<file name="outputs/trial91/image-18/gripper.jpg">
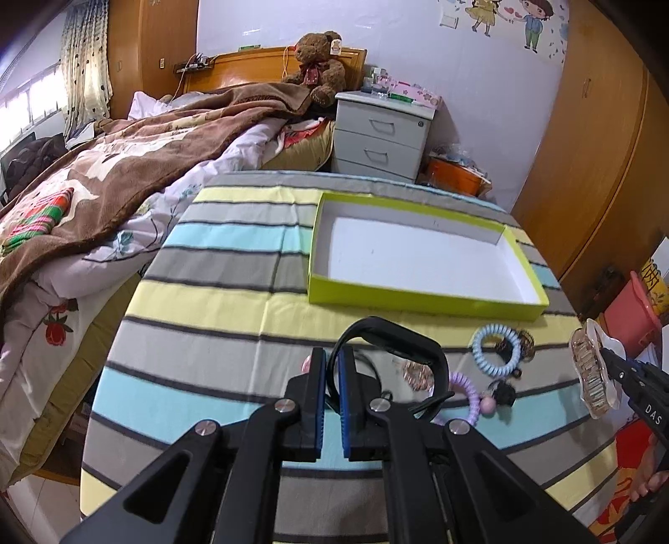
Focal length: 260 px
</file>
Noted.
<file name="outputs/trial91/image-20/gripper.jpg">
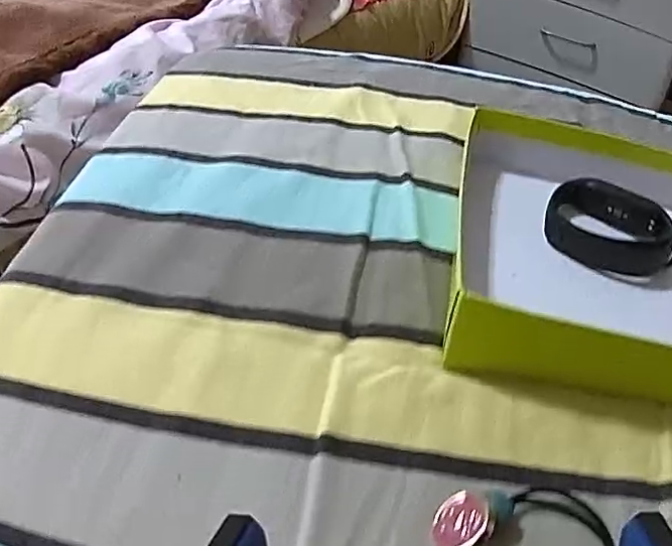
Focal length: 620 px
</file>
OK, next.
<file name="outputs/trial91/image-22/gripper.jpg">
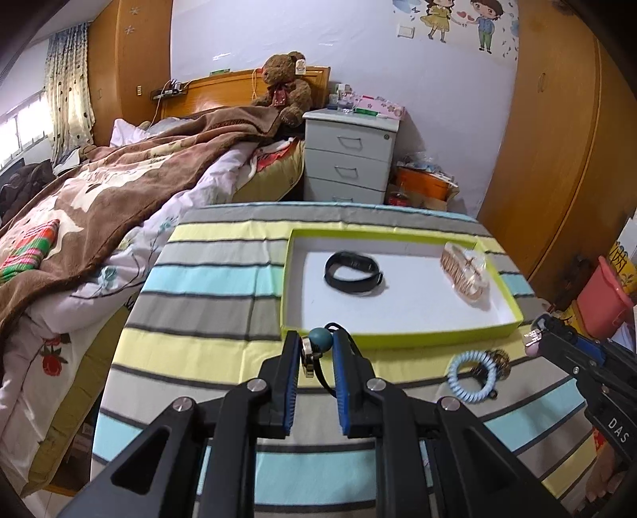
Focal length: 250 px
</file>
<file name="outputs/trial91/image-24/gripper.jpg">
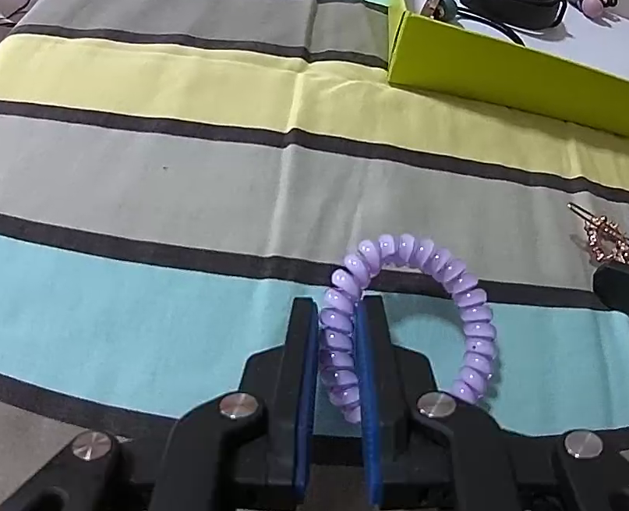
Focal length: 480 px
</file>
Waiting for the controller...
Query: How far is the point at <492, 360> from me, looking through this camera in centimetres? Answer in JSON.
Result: {"estimate_cm": 12.6}
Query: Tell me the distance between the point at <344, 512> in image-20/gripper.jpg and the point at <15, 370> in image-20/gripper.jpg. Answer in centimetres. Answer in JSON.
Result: {"estimate_cm": 13.0}
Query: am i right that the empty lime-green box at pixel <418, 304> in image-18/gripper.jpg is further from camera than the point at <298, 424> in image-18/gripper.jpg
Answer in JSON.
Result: {"estimate": true}
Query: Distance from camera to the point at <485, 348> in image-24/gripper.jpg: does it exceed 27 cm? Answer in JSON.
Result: {"estimate": false}
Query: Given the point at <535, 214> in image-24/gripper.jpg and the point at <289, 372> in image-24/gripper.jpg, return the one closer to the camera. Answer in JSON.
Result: {"estimate": "point at <289, 372> in image-24/gripper.jpg"}
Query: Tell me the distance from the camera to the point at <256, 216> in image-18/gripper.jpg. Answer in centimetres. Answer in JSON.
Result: {"estimate_cm": 31.1}
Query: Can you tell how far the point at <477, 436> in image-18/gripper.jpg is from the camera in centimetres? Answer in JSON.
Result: {"estimate_cm": 5.4}
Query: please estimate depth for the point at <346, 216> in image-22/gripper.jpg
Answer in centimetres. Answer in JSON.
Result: {"estimate_cm": 39.2}
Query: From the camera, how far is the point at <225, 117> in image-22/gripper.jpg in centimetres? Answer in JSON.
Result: {"estimate_cm": 90.9}
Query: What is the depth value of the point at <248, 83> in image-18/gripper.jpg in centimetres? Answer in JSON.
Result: {"estimate_cm": 118.0}
